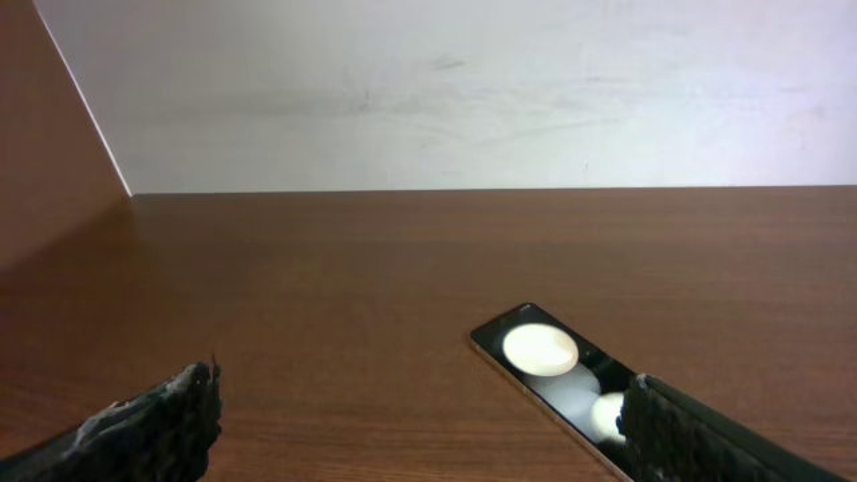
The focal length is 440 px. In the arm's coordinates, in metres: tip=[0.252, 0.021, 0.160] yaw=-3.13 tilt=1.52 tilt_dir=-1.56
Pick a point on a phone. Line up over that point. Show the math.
Phone: pixel (572, 376)
Where the gripper would land: below the image
Gap right in the image ≈ 0.091 m
Gap up in the image ≈ 0.158 m
Image right, in the arm's axes = (cos(yaw), sin(yaw)) = (cos(-3.13), sin(-3.13)) = (-1.000, -0.012)
Image up, in the arm's axes = (-sin(yaw), cos(yaw)) = (0.012, -1.000)
Move = gap right * image right + gap up * image up = 0.091 * (-1.000, -0.012) + 0.158 * (0.012, -1.000) = (-0.089, -0.159) m
Goal = tip + move = (0.252, 0.021) + (-0.089, -0.159) = (0.163, -0.138) m
Distance to move = sqrt((-0.089)^2 + (-0.159)^2) = 0.182 m
Lined up to begin with (within 0.02 m)? 0.182 >= 0.02, so no
